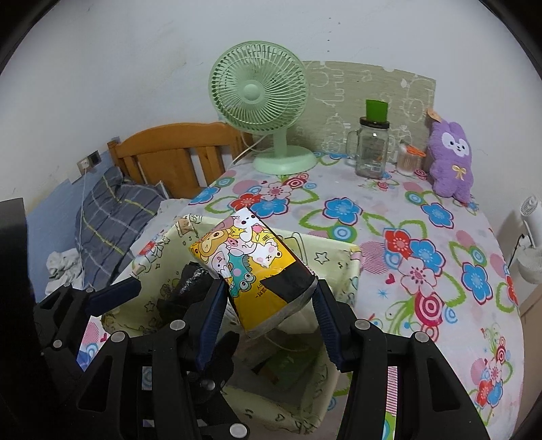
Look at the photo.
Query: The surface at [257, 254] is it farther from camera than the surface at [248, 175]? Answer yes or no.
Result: No.
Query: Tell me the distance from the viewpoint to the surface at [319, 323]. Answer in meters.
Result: 0.098
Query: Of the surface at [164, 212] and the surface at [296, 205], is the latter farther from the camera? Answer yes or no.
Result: No.
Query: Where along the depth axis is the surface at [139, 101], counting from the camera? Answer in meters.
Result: 0.687
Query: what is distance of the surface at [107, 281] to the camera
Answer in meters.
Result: 0.625
